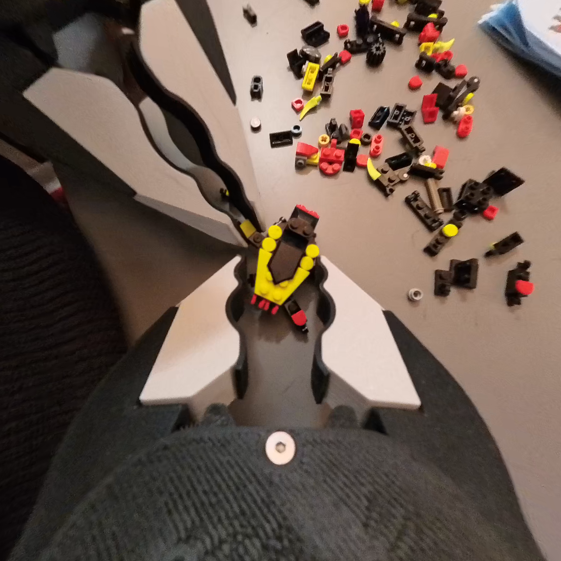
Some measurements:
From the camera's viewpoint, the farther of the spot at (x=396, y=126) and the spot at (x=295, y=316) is the spot at (x=396, y=126).
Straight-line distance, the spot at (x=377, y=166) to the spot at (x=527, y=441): 7.4 in.
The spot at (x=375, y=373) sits 2.7 in from the camera.
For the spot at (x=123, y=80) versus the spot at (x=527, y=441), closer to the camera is the spot at (x=123, y=80).
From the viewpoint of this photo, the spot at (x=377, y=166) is 6.7 in away.
